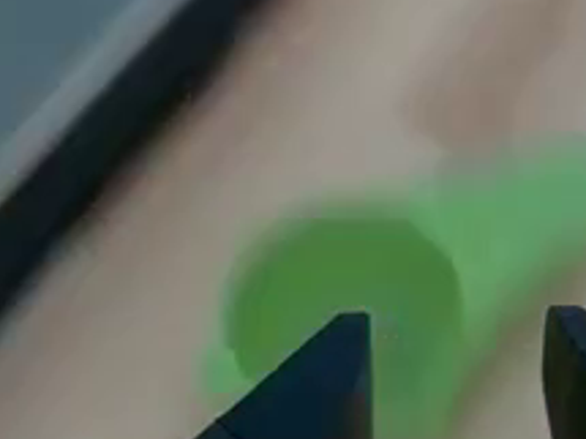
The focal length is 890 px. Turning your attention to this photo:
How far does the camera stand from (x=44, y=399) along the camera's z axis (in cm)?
30.7

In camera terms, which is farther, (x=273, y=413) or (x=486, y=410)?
(x=486, y=410)

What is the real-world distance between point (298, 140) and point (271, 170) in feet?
0.05

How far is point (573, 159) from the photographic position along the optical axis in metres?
0.27

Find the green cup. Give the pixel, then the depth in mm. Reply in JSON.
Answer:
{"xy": [393, 282], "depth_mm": 262}

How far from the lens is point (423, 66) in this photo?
35.0 centimetres

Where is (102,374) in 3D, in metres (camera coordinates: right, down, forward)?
(-0.064, 0.052, 0.308)

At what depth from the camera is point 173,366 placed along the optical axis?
0.992ft

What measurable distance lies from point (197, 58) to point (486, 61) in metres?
0.12

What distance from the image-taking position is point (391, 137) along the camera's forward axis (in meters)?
0.33

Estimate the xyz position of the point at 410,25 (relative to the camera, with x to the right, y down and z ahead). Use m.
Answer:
(0.050, -0.081, 0.365)

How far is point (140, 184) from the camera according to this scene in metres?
0.35

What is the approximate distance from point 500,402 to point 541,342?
0.076 feet

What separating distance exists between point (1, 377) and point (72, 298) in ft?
0.12

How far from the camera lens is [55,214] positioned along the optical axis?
349 mm

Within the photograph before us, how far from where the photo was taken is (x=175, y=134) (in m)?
0.36
